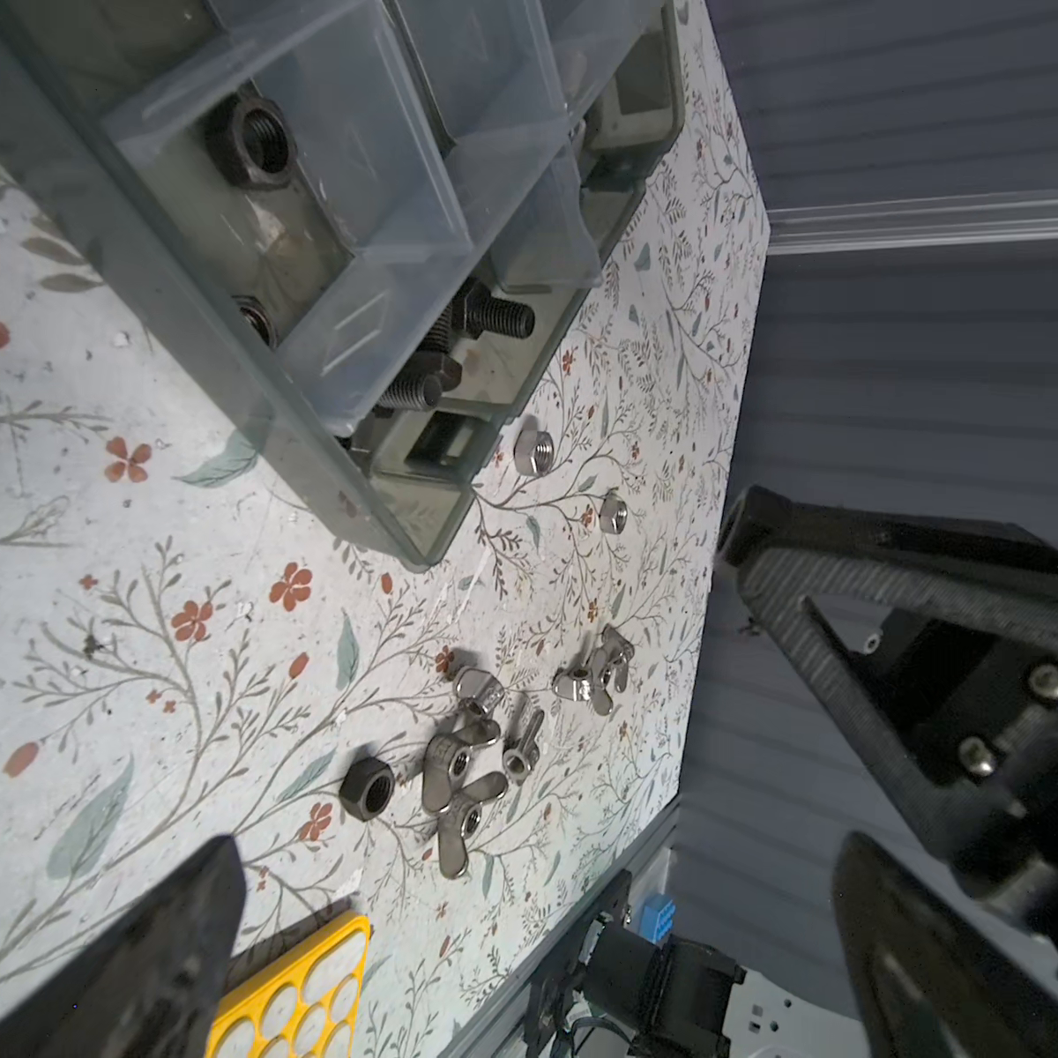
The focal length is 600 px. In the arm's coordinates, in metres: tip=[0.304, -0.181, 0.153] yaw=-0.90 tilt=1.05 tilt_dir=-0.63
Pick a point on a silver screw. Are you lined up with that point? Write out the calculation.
Silver screw: at (974, 755)
Where the gripper would land if it went straight down: (93, 667)
Gap right in the picture ~ 0.087 m
Gap up in the picture ~ -0.008 m
Picture right, in the arm's axes = (cos(yaw), sin(yaw)) = (cos(-0.90), sin(-0.90)) = (0.622, -0.783)
Picture up, in the arm's axes = (-sin(yaw), cos(yaw)) = (0.783, 0.622)
Move = gap right * picture right + gap up * picture up = 0.087 * (0.622, -0.783) + (-0.008) * (0.783, 0.622) = (0.048, -0.073) m
Target = tip + move = (0.304, -0.181) + (0.048, -0.073) = (0.352, -0.254) m
Distance to move = sqrt(0.048**2 + (-0.073)**2) = 0.087 m
Lined up (within 0.02 m)? 0.087 >= 0.02, so no
